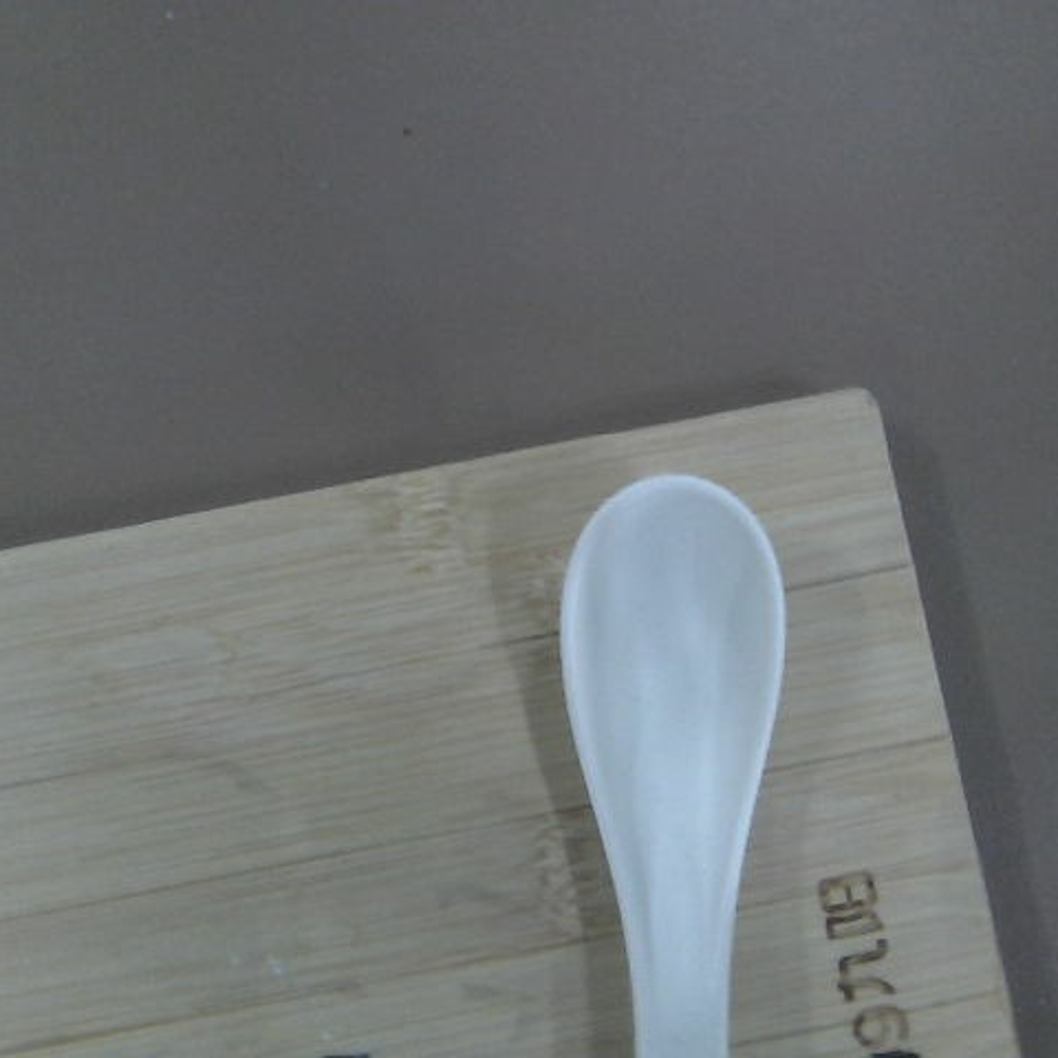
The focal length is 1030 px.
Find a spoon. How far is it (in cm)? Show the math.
Position in the image: (673, 594)
Edges: (583, 767), (761, 767)
Apparent size = 761 - 583 = 178 px
Real size ≈ 3.0 cm
Distance = focal length * real size / apparent size = 1030 * 3.0 / 178 = 17.4 cm
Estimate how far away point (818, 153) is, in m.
0.205
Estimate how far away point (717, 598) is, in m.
0.171
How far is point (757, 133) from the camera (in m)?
0.205
